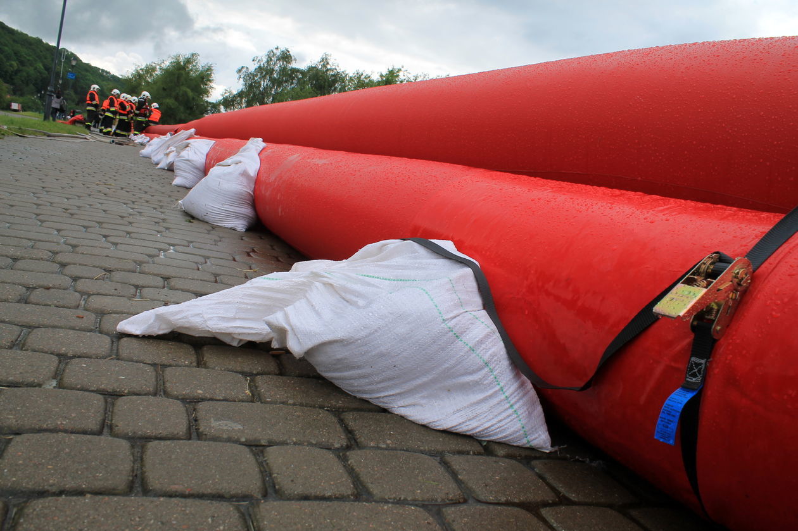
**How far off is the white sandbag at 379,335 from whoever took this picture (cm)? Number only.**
106.0

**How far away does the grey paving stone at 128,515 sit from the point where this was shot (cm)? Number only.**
76.1

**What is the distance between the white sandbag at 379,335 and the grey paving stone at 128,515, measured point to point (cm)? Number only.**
41.8

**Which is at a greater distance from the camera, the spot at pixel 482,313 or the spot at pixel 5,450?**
spot at pixel 482,313

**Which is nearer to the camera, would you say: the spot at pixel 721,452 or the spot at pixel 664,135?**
spot at pixel 721,452

